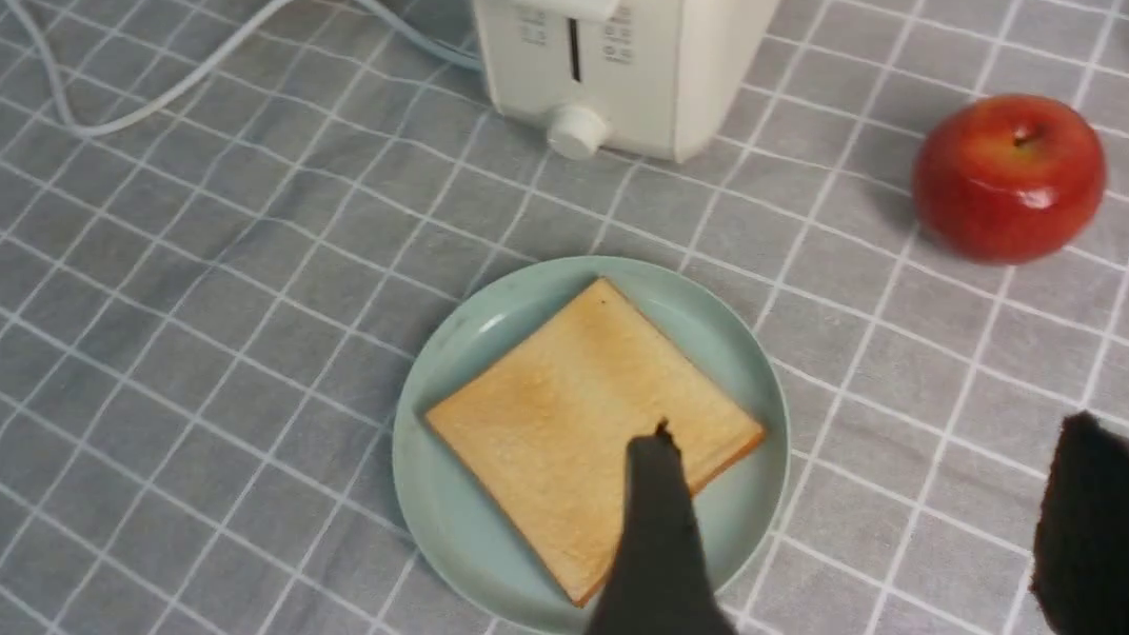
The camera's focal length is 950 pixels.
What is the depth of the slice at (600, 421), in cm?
43.9
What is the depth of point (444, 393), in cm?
48.3
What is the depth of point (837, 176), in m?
0.51
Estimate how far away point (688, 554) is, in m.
0.09
